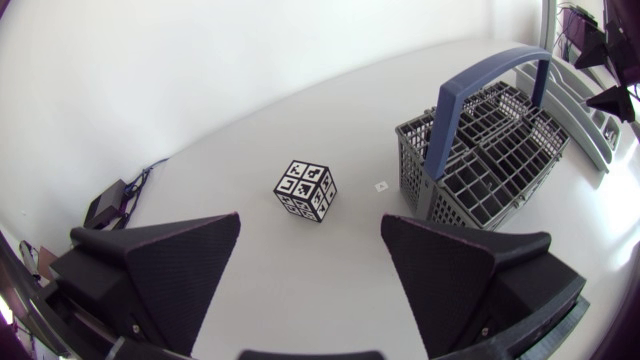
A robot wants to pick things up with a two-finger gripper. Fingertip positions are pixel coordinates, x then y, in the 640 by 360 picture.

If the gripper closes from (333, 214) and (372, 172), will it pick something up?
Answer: No

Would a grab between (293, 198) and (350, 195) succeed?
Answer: No

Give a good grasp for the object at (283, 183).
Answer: [[304, 220], [336, 173]]

